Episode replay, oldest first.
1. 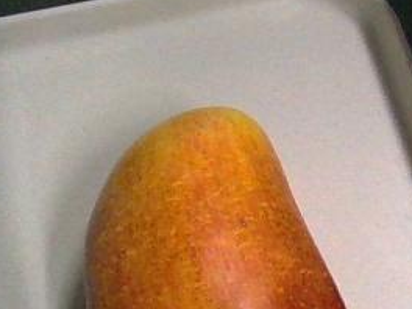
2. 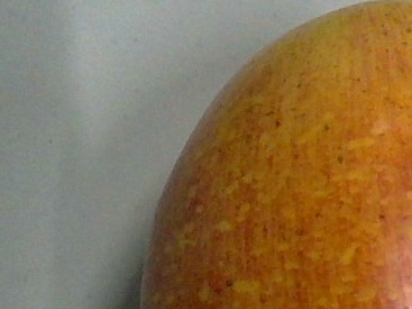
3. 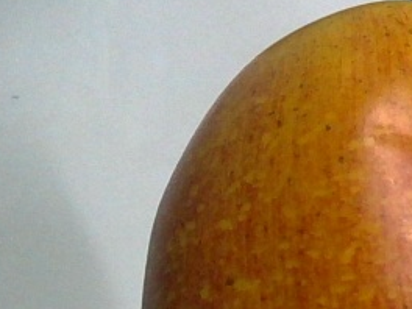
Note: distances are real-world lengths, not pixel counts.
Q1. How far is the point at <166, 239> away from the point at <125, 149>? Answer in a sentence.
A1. Measured in 3D, the distance from the point at <166, 239> to the point at <125, 149> is 18.1 cm.

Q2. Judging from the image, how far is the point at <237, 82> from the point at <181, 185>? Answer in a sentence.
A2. A string stretched from the point at <237, 82> to the point at <181, 185> would measure 1.5 cm.

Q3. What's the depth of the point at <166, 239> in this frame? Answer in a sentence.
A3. The photo places the point at <166, 239> at a depth of 7.4 cm.

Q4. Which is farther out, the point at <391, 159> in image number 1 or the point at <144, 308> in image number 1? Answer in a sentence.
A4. Looking at the point at <391, 159> in image number 1 and the point at <144, 308> in image number 1, the one further back is the point at <391, 159> in image number 1.

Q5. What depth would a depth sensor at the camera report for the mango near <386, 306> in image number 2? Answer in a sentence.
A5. The camera is separated from the mango near <386, 306> in image number 2 by 5.5 cm.

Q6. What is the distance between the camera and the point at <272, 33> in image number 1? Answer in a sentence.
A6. The point at <272, 33> in image number 1 sits 22.8 cm from the camera.

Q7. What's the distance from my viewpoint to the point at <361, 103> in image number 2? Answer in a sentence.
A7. Along the camera's viewing axis, the point at <361, 103> in image number 2 is 6.6 cm out.

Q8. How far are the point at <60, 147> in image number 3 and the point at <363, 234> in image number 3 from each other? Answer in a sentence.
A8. The distance of the point at <60, 147> in image number 3 from the point at <363, 234> in image number 3 is about 20.5 cm.

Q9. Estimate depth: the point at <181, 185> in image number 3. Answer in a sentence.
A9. The range from the camera to the point at <181, 185> in image number 3 is 7.7 cm.

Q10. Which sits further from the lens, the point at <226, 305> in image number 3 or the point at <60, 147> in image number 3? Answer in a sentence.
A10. Ranking the point at <60, 147> in image number 3 and the point at <226, 305> in image number 3 by depth, the farther comes out as the point at <60, 147> in image number 3.

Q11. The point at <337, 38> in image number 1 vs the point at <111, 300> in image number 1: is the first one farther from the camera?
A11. Yep.

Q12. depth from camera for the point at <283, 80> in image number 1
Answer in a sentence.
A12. In camera coordinates, the point at <283, 80> in image number 1 has a depth of 21.9 cm.

